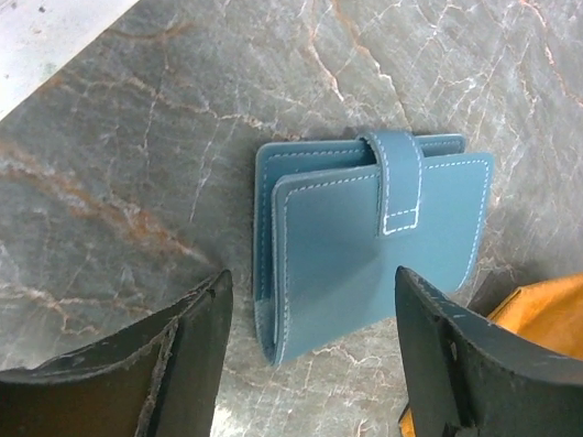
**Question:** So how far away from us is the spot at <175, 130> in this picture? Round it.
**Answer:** 13 cm

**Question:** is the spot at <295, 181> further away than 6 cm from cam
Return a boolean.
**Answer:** True

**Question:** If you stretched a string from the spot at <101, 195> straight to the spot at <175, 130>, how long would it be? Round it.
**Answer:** 3 cm

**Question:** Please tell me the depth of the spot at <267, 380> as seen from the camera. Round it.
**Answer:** 18 cm

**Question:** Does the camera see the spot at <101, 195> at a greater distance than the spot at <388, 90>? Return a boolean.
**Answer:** False

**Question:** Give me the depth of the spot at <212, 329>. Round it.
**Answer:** 12 cm

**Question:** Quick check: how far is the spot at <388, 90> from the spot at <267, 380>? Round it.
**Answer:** 13 cm

